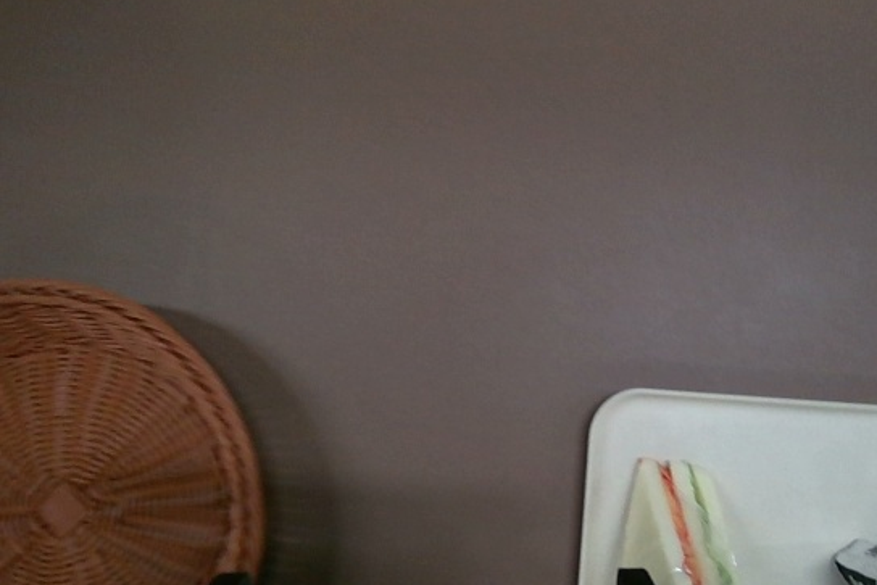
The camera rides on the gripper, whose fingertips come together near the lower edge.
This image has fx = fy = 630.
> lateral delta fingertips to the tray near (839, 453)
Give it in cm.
Right 23.2 centimeters
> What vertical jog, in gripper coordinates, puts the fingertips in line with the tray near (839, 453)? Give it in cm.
Down 5.2 centimeters
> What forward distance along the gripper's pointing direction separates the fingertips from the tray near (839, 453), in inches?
Around 10.1 inches
